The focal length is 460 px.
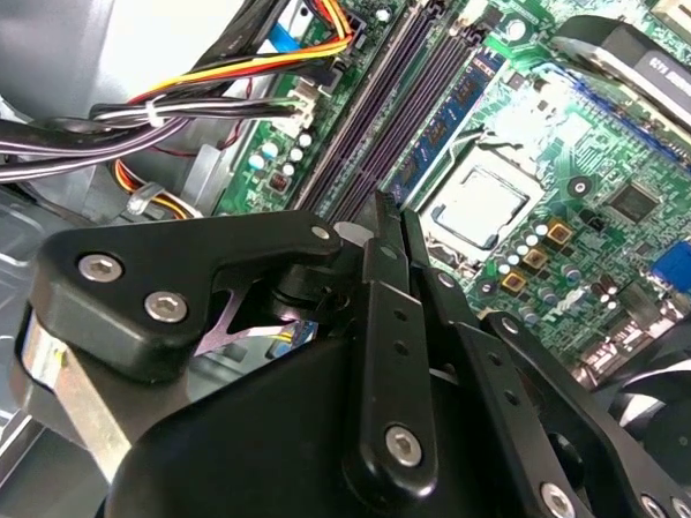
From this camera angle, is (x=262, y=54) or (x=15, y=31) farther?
(x=15, y=31)

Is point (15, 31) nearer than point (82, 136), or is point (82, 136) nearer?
point (82, 136)

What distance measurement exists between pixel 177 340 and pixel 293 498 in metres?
0.029

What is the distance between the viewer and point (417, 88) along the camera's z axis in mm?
210

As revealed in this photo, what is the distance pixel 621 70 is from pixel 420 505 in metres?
0.142

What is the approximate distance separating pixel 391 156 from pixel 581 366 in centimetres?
18.7

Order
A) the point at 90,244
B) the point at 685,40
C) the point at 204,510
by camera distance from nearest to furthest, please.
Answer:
the point at 204,510, the point at 90,244, the point at 685,40

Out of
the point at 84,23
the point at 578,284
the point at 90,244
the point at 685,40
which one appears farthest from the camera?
the point at 578,284

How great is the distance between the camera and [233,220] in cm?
10.4

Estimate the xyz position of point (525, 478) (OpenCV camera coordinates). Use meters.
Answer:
(0.027, 0.033, 0.068)

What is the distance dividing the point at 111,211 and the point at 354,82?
0.140 m

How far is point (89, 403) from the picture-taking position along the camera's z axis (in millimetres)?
71

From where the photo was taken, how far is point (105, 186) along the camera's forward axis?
0.735 ft

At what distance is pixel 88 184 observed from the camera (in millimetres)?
204

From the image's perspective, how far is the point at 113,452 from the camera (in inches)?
2.65

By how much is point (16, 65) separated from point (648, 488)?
309 mm

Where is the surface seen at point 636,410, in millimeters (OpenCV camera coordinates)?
(145, 75, 224)

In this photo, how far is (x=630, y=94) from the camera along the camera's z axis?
14.0 centimetres

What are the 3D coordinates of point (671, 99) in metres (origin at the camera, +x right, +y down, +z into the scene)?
(0.104, -0.051, 0.141)

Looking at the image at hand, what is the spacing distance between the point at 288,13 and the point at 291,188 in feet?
0.269

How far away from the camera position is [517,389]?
90mm

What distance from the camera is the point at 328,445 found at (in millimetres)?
69

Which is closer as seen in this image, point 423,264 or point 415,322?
point 415,322
